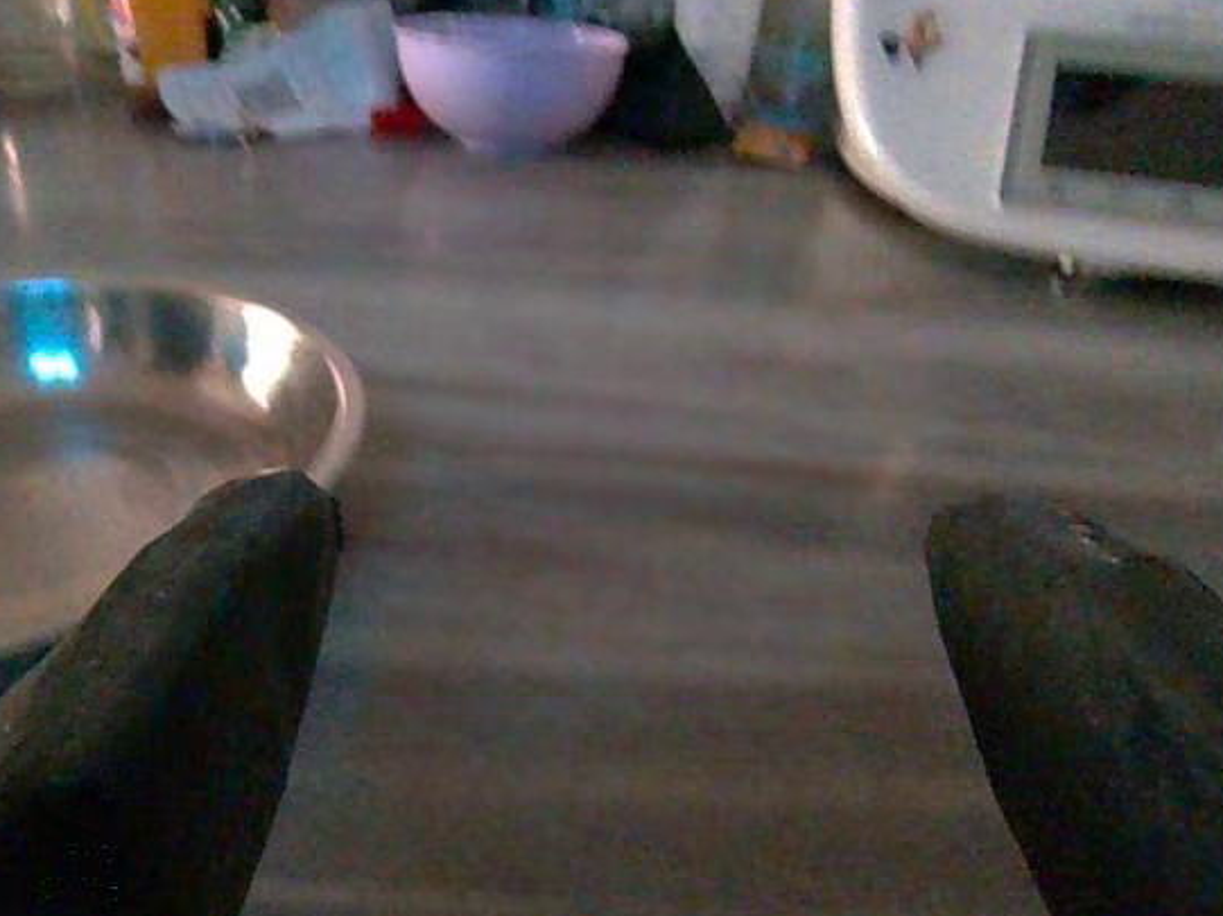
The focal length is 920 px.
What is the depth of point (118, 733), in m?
0.062
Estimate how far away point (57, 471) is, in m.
0.211
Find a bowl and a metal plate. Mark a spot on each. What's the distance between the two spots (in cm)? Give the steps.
Bowl: at (475, 71), depth ≈ 49.9 cm
Metal plate: at (7, 435), depth ≈ 22.1 cm
Gap across the image ≈ 22.7 cm
Depth gap = 49.9 - 22.1 = 27.8 cm
Total distance = √(gap across the image² + depth gap²) = √(22.7² + 27.8²) = 35.9 cm
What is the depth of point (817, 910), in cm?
13.5
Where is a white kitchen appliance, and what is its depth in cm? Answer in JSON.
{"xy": [1047, 93], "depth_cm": 39.3}
